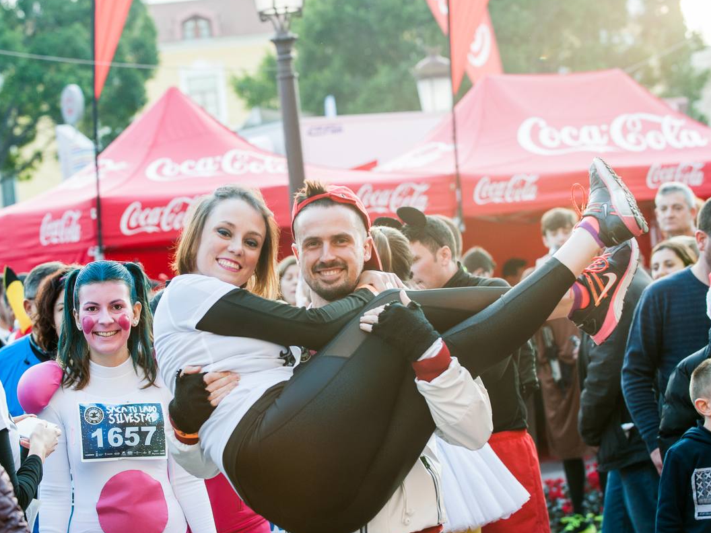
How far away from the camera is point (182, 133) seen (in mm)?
10590

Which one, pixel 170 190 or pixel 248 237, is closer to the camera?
pixel 248 237

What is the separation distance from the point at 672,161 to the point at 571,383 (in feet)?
7.73

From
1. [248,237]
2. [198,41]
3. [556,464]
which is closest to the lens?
[248,237]

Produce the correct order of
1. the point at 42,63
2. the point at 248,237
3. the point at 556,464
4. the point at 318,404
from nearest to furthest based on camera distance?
the point at 318,404
the point at 248,237
the point at 556,464
the point at 42,63

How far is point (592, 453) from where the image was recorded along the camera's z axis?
9785 mm

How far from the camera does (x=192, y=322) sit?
3.02 m

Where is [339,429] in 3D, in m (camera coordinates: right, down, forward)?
(-0.04, 0.44, 2.80)

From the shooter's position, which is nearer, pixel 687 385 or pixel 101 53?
pixel 687 385

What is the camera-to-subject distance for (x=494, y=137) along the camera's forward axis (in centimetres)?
1035

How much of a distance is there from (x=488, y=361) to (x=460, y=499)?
4.24 feet

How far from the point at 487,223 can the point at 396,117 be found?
301 inches

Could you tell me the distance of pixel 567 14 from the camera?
32526 mm

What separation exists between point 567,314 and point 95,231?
6.31 metres

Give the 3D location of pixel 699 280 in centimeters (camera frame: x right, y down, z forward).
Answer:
(168, 7, 506)

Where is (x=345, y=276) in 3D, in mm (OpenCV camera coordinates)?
(-31, 33, 3227)

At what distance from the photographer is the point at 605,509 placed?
5.69m

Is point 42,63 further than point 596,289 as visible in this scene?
Yes

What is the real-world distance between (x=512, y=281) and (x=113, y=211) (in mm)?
4254

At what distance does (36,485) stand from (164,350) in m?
0.57

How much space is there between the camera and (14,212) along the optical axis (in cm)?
945

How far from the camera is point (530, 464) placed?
192 inches

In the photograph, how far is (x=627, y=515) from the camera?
5591 millimetres
